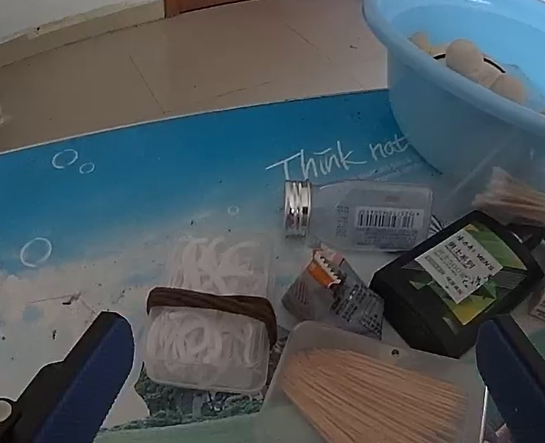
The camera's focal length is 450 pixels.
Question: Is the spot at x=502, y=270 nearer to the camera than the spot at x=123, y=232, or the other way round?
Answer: the spot at x=502, y=270

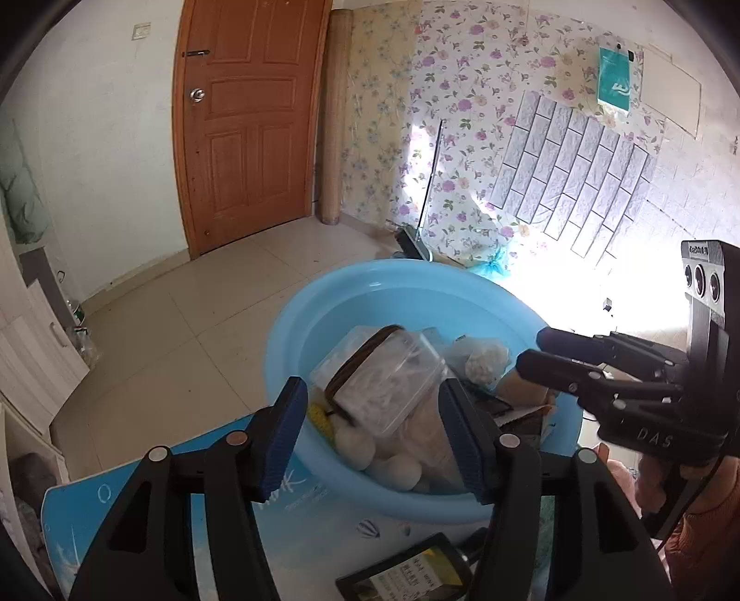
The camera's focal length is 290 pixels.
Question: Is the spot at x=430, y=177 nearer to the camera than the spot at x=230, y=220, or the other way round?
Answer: the spot at x=430, y=177

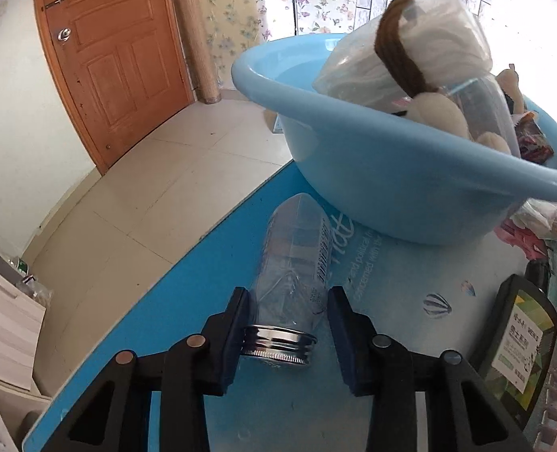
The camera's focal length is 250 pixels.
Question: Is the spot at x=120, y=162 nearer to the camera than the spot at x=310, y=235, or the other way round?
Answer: the spot at x=310, y=235

